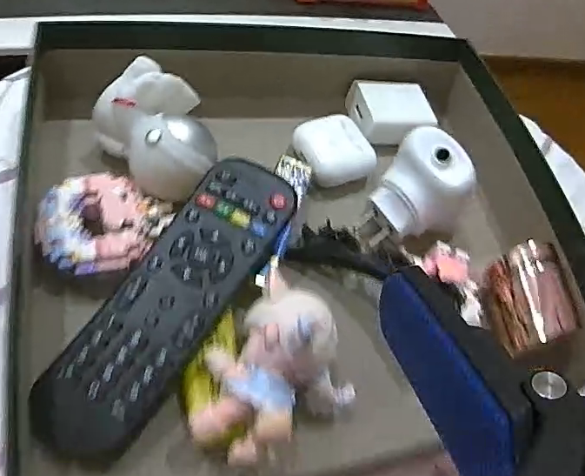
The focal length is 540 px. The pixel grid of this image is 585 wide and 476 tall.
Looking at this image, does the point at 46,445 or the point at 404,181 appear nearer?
the point at 46,445

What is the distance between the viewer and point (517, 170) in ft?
1.005

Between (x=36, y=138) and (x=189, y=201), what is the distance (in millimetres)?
86

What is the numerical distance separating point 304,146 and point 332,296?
85 mm

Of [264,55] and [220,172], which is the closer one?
[220,172]

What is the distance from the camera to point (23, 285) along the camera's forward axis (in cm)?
18.6

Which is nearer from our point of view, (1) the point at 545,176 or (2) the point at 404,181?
(2) the point at 404,181

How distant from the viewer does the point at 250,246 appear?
0.228 metres

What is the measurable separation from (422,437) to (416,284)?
6.46 inches

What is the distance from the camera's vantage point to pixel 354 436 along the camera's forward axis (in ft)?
0.768

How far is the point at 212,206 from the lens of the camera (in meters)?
0.235

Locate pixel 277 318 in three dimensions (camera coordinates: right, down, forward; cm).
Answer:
(-0.5, 3.1, 20.6)

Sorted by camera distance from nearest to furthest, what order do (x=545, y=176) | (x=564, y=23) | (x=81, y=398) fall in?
(x=81, y=398) < (x=545, y=176) < (x=564, y=23)

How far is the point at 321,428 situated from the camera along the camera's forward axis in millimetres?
232

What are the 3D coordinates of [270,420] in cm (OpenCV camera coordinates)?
(-0.5, 6.7, 19.0)

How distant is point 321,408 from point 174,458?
2.56 inches

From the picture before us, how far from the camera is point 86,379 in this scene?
0.634 feet

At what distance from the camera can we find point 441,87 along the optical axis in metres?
0.355

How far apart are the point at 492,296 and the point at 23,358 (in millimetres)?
225

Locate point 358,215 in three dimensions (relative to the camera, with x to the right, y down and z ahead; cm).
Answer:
(3.7, -1.2, 30.0)

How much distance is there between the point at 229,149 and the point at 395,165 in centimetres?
9.5

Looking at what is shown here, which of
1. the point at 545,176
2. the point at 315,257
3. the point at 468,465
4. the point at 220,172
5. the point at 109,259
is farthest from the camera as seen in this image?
the point at 545,176

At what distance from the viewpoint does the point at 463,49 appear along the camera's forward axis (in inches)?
13.21
